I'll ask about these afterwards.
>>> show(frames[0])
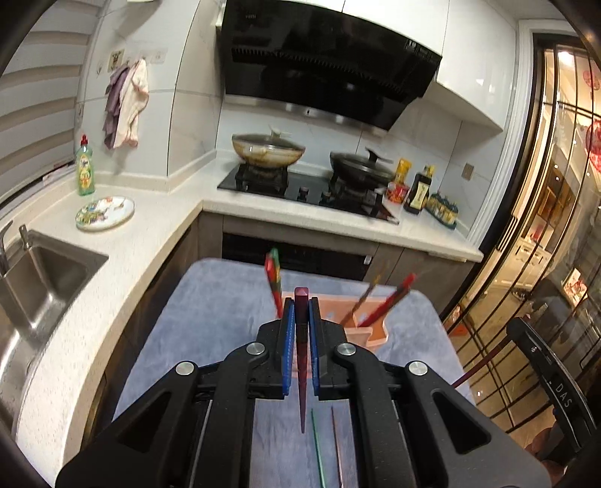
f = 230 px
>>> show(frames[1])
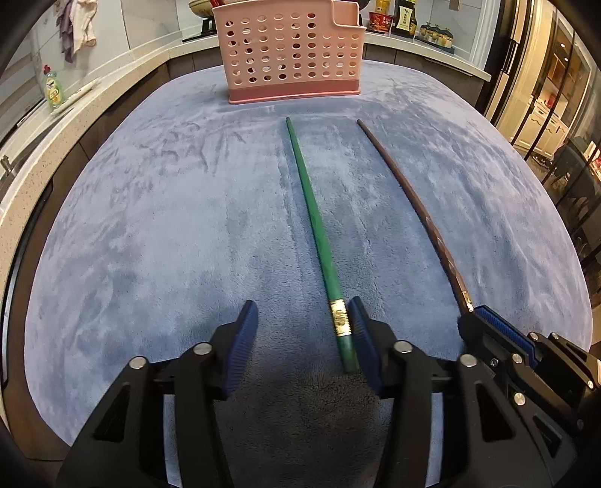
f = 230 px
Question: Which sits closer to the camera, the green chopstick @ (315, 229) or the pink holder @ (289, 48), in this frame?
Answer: Of the green chopstick @ (315, 229) and the pink holder @ (289, 48), the shallower in depth is the green chopstick.

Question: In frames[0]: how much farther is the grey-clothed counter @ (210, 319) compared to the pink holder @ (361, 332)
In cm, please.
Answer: Compared with the pink holder @ (361, 332), the grey-clothed counter @ (210, 319) is farther from the lens by 12.5 centimeters.

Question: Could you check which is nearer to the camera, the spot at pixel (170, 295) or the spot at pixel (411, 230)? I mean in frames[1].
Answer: Between the spot at pixel (170, 295) and the spot at pixel (411, 230), the one more in the foreground is the spot at pixel (170, 295).

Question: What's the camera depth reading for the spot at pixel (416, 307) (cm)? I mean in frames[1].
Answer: Seen from the camera, the spot at pixel (416, 307) lies at a depth of 12.0 centimeters.

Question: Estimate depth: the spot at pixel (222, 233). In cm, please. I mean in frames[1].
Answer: The camera's distance to the spot at pixel (222, 233) comes out to 14.9 centimeters.

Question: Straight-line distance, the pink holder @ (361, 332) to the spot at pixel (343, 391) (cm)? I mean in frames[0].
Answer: The segment joining the pink holder @ (361, 332) and the spot at pixel (343, 391) has a length of 25.5 centimeters.

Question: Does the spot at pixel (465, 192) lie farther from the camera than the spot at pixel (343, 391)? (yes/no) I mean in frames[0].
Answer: Yes

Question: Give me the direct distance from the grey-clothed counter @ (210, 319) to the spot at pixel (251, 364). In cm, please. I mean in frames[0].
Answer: The grey-clothed counter @ (210, 319) and the spot at pixel (251, 364) are 40.4 centimeters apart.

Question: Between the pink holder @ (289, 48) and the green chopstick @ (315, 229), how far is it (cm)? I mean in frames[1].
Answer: The estimated distance from the pink holder @ (289, 48) to the green chopstick @ (315, 229) is 23.0 centimeters.

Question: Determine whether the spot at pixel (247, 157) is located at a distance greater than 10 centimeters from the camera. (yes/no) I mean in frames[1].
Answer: Yes

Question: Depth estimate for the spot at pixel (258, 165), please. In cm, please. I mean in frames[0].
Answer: The estimated depth of the spot at pixel (258, 165) from the camera is 88.3 centimeters.

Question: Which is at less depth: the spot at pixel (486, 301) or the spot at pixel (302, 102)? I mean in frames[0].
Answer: Measured from the camera, the closer of the spot at pixel (486, 301) and the spot at pixel (302, 102) is the spot at pixel (302, 102).

